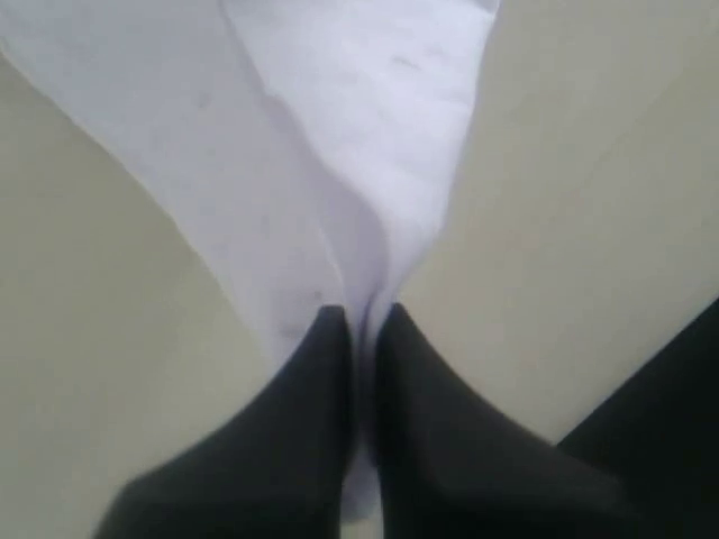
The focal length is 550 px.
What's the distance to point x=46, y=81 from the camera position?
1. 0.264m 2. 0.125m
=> 1. 0.264m
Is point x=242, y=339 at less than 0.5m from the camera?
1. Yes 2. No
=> 1. Yes
